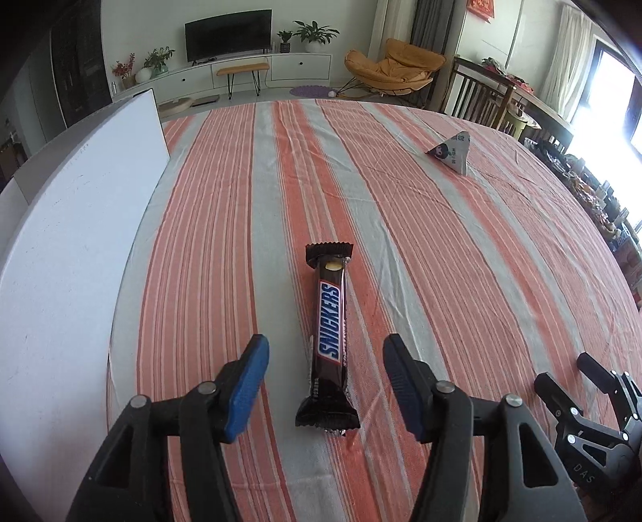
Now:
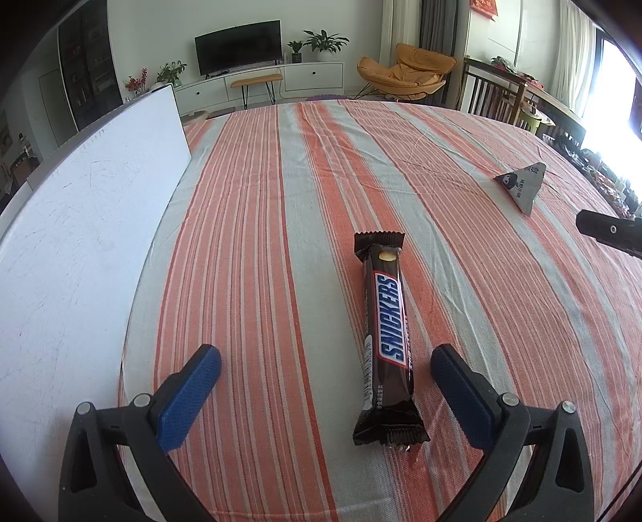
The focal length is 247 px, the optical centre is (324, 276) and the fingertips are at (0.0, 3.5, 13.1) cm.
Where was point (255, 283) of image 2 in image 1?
[221, 289]
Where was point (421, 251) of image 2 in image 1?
[371, 258]
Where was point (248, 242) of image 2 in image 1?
[217, 249]
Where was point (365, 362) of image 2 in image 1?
[309, 357]
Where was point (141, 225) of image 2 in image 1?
[122, 230]
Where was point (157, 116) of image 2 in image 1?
[138, 124]
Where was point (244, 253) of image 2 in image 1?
[212, 260]
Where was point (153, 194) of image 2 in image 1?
[133, 199]
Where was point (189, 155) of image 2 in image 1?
[168, 155]
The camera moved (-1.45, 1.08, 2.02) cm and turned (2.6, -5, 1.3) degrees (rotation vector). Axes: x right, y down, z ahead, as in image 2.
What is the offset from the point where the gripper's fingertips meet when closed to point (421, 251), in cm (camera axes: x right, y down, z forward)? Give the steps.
In image 1: (371, 258)
Lens distortion: too large to triangulate
Depth ≈ 15.2 cm
Right of the camera ≈ 6.4 cm
Down from the camera ≈ -1.6 cm
From the fingertips = (right, down, depth) - fingertips = (6.4, -1.6, 15.2) - (0.0, 3.5, 13.1) = (6.4, -5.1, 2.1) cm
Is that point where the fingertips would close? no
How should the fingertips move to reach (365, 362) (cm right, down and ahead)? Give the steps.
In image 1: (309, 357)
Lens distortion: too large to triangulate
Depth ≈ 11.1 cm
Right of the camera ≈ 2.0 cm
Down from the camera ≈ 4.1 cm
From the fingertips = (right, down, depth) - fingertips = (2.0, 4.1, 11.1) - (0.0, 3.5, 13.1) = (2.0, 0.6, -2.0) cm
Is that point where the fingertips would close? yes
